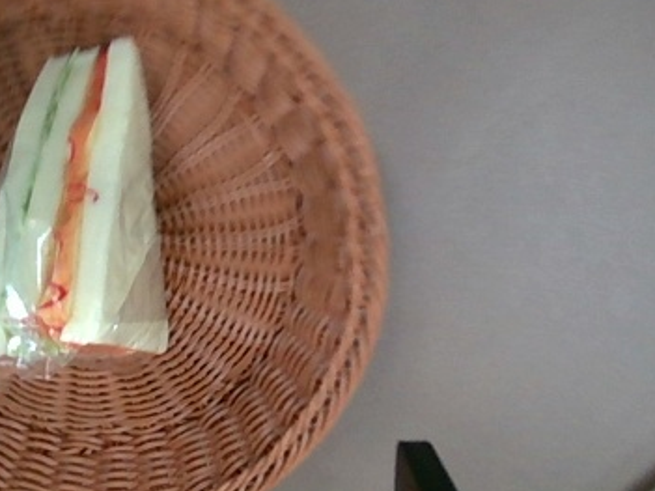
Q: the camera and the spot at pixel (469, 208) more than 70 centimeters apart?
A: No.
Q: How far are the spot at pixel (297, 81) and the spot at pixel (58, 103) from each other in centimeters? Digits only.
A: 10.6
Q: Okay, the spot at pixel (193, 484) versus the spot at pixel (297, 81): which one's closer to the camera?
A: spot at pixel (297, 81)
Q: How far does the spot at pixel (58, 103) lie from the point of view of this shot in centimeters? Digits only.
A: 31.1
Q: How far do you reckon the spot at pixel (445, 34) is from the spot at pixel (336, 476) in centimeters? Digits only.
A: 24.5
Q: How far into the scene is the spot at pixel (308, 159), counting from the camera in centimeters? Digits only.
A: 34.0
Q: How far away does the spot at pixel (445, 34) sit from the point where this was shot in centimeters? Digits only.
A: 36.0
